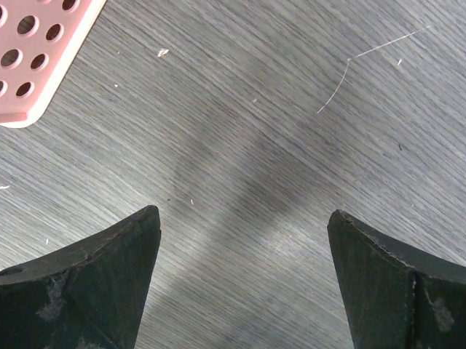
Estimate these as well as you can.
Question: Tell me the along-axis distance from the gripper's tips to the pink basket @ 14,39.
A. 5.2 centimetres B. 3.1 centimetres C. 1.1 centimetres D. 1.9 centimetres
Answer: B.

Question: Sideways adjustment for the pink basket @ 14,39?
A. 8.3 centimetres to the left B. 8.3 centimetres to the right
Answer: A.

